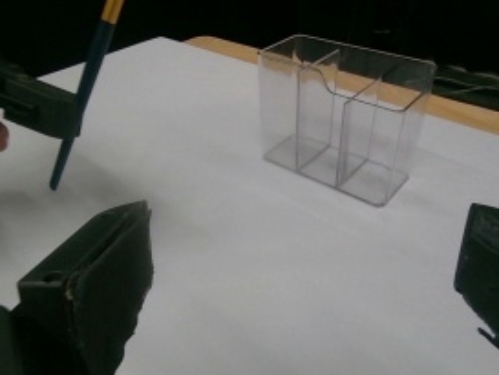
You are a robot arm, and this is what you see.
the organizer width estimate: 0.132 m
